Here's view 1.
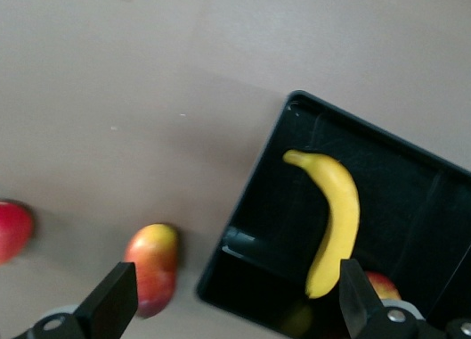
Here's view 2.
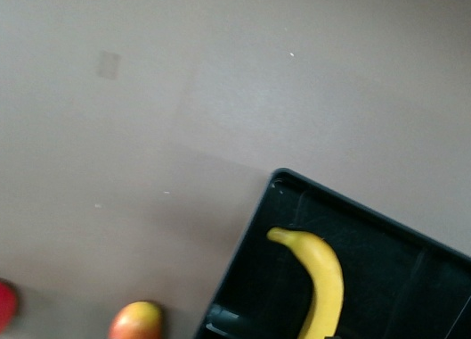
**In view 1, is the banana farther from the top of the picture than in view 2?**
no

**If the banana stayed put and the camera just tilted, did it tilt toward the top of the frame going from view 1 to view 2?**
yes

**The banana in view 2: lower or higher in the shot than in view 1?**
lower

